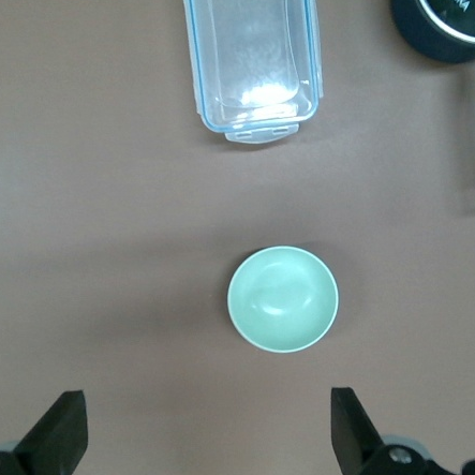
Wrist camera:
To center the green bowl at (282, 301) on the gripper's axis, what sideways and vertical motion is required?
Right by 0.08 m; down by 0.06 m
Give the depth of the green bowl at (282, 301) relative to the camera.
0.55 m
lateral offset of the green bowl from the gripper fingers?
Right by 0.08 m
